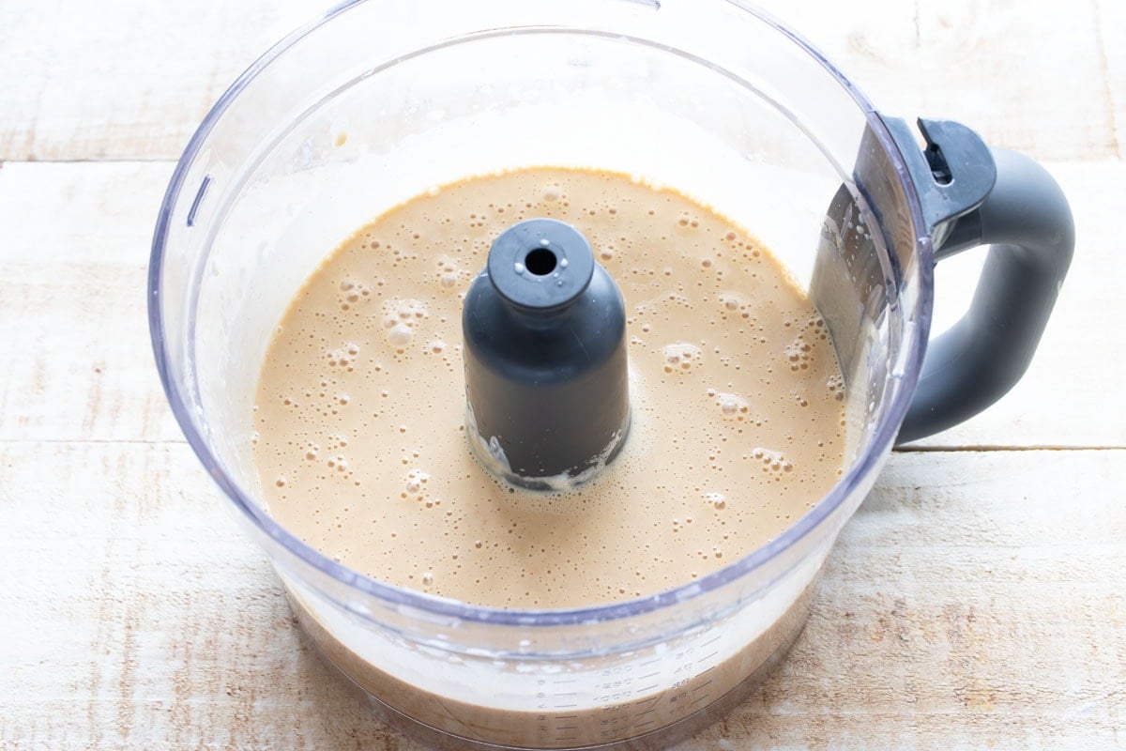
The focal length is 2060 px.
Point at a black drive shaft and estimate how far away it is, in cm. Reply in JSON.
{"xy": [545, 359], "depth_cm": 54.0}
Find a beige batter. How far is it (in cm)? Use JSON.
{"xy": [682, 375], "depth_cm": 60.6}
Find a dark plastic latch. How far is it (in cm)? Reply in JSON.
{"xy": [945, 170], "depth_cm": 53.1}
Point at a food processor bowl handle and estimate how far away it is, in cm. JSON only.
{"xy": [1006, 271], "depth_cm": 56.7}
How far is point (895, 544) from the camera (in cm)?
62.3
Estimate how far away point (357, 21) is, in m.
0.60
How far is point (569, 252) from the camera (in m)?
0.53
